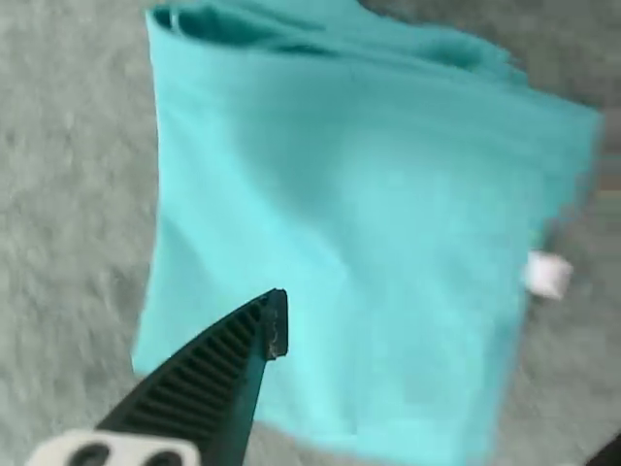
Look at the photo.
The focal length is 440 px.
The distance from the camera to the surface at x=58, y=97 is 0.19 meters.
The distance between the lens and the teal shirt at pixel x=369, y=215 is 0.18 meters.
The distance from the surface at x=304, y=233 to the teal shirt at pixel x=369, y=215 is 0.03 meters.
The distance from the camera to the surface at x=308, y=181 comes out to 0.18 meters.
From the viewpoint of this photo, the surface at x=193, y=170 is 0.18 meters away.
